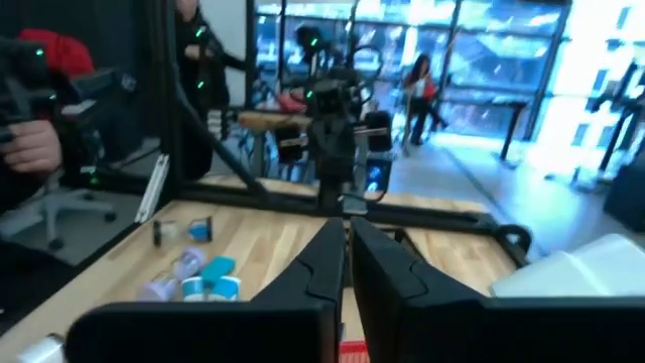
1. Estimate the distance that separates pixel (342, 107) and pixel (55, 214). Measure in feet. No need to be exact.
~8 feet
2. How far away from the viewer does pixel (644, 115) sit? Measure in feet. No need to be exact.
~10 feet
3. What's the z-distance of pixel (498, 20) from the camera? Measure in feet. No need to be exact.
~13 feet
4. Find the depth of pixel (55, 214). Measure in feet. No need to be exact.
~7 feet
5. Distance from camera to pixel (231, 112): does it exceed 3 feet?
Yes
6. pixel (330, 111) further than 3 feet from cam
No
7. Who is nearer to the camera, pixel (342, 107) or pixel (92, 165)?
Pixel (342, 107)
